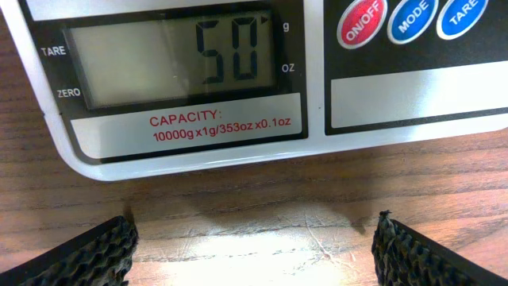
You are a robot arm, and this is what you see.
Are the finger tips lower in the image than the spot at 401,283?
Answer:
no
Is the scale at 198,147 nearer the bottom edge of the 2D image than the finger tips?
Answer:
no
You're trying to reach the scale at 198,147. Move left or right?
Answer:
left
